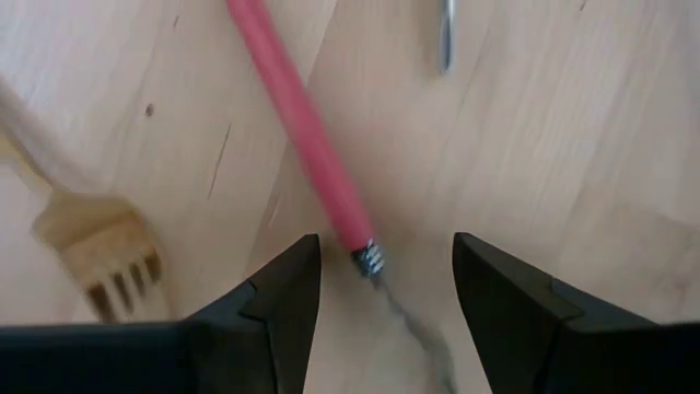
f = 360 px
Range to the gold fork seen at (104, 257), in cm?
10 centimeters.
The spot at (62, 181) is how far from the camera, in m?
Close to 0.11 meters.
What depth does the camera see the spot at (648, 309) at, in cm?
12 centimeters.
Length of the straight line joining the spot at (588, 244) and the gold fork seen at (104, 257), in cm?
Approximately 15 centimeters.
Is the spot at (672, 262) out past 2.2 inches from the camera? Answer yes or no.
yes
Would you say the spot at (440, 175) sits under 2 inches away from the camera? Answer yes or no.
no
